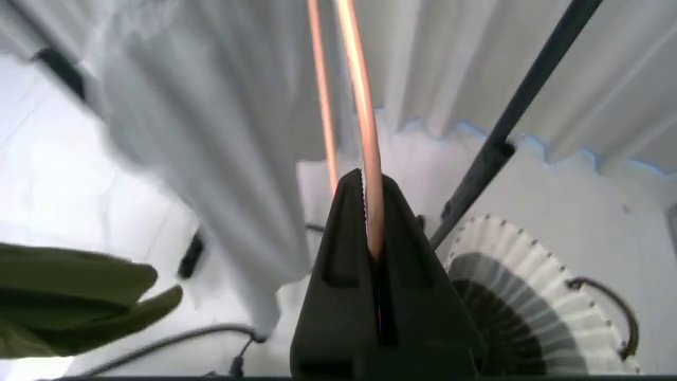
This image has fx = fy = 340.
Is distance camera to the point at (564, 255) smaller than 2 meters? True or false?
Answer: true
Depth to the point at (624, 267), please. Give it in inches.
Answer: Its depth is about 45.7 inches.
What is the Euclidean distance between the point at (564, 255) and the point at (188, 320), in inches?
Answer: It's about 50.4 inches.
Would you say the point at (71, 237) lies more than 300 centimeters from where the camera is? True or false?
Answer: false
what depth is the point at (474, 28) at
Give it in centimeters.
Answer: Close to 92.5 centimeters.
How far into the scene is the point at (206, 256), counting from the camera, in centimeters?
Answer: About 118.0 centimeters.
